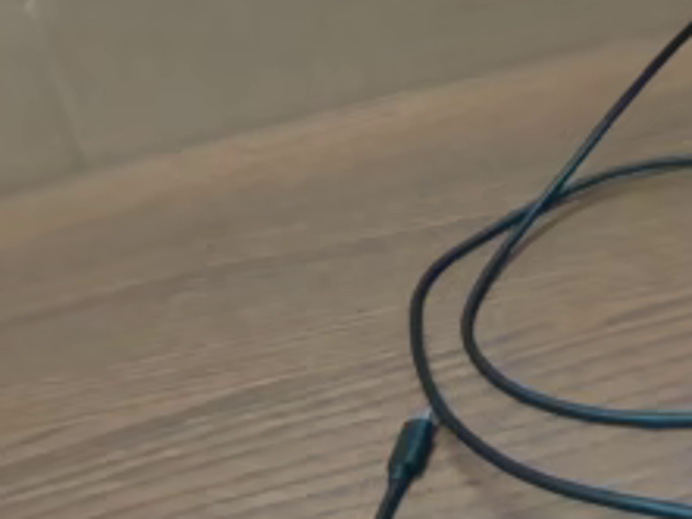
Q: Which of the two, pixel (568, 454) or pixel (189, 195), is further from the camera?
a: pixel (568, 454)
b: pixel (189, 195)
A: b
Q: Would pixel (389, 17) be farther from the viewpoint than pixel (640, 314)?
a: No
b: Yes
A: b
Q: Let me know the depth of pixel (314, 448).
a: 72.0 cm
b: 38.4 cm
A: b
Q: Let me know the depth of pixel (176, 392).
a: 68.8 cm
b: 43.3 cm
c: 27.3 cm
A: b
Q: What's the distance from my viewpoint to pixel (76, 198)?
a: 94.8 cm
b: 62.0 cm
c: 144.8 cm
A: b
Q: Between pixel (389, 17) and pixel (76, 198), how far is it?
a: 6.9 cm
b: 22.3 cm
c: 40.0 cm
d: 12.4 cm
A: b
